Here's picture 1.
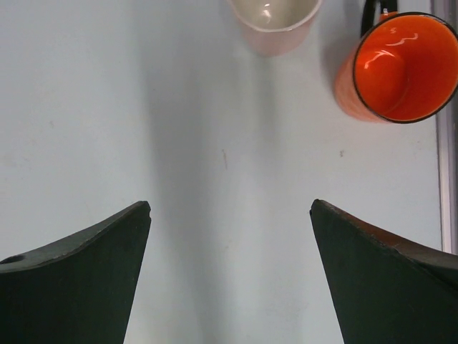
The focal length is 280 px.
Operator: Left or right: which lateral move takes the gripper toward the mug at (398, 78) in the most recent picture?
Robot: right
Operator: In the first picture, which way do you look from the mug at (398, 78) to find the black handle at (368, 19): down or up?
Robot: up
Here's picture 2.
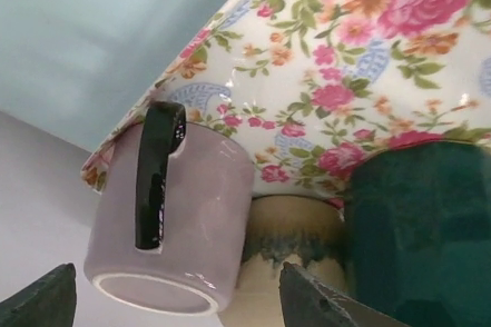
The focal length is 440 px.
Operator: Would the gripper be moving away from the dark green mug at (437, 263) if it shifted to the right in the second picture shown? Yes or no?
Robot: no
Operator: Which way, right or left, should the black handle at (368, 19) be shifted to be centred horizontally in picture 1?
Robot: left
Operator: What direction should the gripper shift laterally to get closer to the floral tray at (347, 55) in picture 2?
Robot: right
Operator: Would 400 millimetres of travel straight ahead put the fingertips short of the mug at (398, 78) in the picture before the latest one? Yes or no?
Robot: no
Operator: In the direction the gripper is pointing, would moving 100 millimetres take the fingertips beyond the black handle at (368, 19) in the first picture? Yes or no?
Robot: no
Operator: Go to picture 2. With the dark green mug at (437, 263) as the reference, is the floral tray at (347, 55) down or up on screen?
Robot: up
